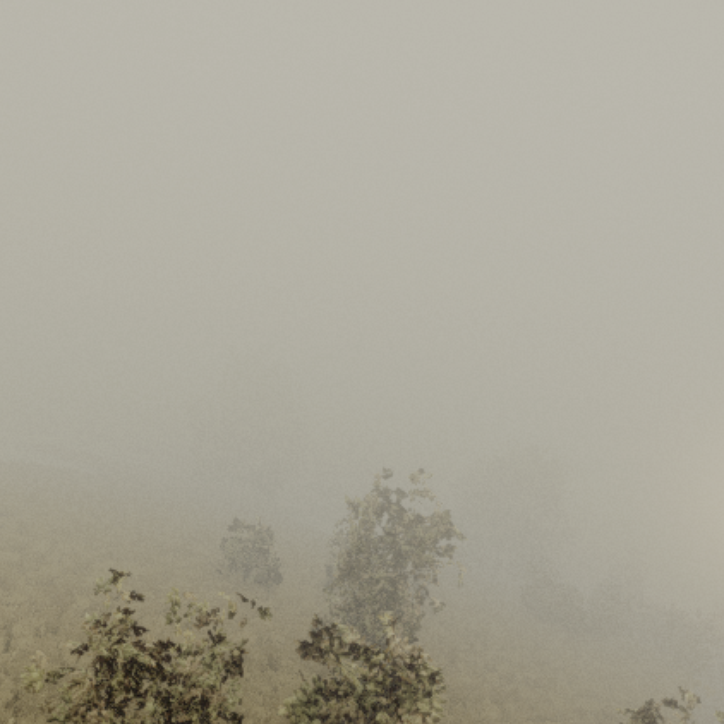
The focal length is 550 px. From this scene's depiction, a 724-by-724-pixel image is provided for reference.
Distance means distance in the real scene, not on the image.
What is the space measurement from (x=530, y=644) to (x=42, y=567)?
2476 centimetres

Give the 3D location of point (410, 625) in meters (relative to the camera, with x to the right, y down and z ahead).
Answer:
(1.53, 8.57, 17.11)

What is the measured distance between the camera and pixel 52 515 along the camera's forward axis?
1026 inches

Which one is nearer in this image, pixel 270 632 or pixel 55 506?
pixel 270 632

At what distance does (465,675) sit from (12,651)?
14.9 meters

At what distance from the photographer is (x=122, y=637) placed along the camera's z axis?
7094mm

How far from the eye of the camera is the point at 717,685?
33.0 m

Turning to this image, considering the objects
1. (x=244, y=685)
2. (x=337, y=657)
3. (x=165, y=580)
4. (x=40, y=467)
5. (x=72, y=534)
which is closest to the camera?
(x=337, y=657)

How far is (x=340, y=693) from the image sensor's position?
9172 millimetres

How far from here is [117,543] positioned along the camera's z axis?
82.0 feet

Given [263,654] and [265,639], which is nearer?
[263,654]

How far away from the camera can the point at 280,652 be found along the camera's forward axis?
1596cm

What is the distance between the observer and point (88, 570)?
19.7 metres

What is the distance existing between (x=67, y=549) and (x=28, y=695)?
484 inches

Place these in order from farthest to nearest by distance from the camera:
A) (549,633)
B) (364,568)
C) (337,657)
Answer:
(549,633) → (364,568) → (337,657)

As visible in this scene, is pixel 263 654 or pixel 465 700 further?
pixel 465 700
